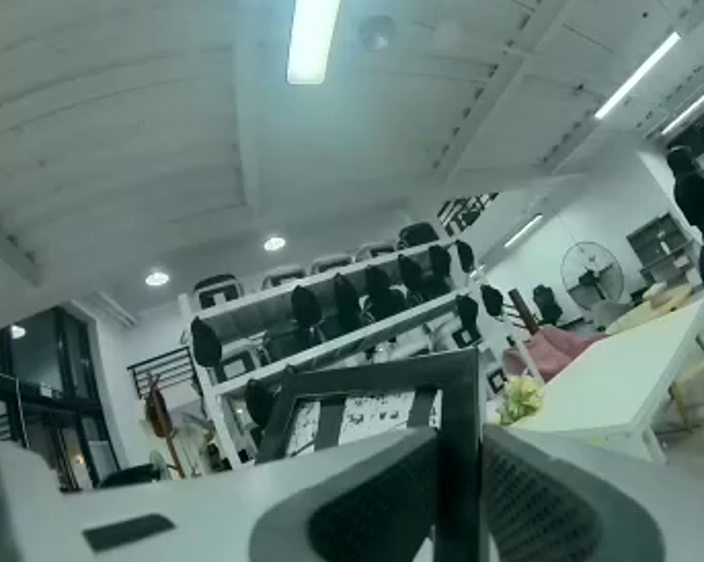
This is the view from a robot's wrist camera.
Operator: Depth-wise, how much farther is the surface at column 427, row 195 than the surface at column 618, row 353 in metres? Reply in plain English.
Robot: Roughly 2.39 m farther from the camera.
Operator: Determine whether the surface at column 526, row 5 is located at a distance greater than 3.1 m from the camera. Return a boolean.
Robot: False
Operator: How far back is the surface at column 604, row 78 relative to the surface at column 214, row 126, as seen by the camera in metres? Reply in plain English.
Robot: 0.38 m farther.
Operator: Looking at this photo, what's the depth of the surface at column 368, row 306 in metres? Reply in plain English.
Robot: Close to 2.17 m.
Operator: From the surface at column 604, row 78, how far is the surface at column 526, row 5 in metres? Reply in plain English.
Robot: Roughly 1.82 m.
